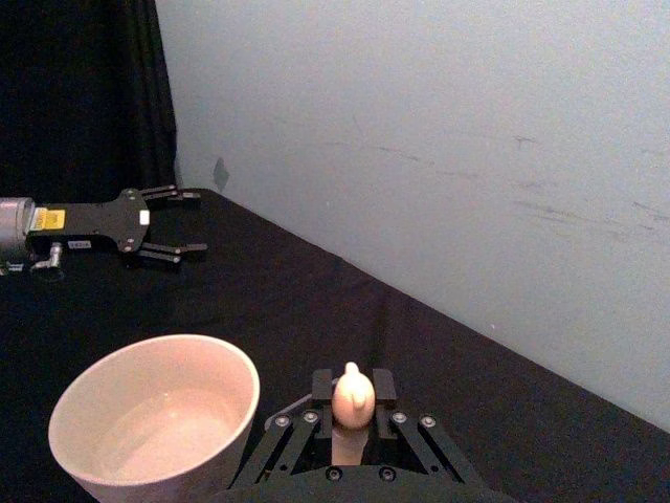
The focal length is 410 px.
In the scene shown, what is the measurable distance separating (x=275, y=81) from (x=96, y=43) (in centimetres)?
48.8

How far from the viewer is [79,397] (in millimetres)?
280

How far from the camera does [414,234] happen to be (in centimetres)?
51.8

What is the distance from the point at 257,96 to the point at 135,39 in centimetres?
39.0

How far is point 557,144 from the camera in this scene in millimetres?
364

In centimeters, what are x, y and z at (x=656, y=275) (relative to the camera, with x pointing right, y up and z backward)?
(26.5, -1.9, -33.4)

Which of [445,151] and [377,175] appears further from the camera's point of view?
[377,175]

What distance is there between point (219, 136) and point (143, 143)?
240 mm

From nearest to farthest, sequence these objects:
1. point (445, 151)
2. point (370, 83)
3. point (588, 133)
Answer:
point (588, 133), point (445, 151), point (370, 83)

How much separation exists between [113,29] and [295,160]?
1.831 feet

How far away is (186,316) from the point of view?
1.570ft

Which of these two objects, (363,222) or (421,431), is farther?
(363,222)

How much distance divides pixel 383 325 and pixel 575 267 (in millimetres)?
203

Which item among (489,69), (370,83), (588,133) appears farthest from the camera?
(370,83)

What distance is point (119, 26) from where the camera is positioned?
2.808 ft

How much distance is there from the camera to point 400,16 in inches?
17.59

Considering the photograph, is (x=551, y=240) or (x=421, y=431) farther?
(x=551, y=240)

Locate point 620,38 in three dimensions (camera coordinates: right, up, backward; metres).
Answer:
(0.219, 0.163, -0.311)

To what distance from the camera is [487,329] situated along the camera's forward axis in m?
0.47

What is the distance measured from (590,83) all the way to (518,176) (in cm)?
9.7

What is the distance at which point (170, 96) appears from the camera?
0.94 m

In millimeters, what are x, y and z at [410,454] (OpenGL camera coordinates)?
(23, -61, -123)

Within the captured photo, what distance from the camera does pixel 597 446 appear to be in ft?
1.09
